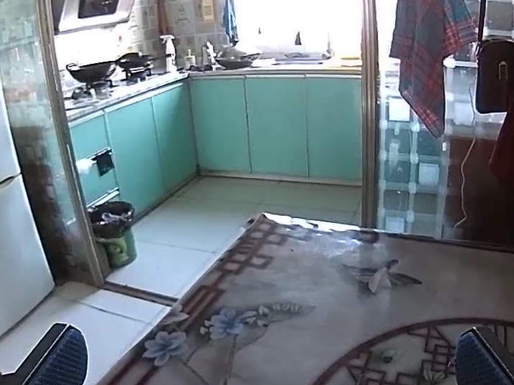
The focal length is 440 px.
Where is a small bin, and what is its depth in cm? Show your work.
Position in the image: (115, 217)
Edges: (109, 202), (126, 265)
Size in the image = √((126 − 109)² + (265 − 202)²) = 65 px
Real size ≈ 33.8 cm
Depth = focal length × real size ÷ size in the image = 440 × 33.8 ÷ 65 = 228.8 cm
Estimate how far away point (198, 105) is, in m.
2.985
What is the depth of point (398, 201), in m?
1.301
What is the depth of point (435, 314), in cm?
55.9
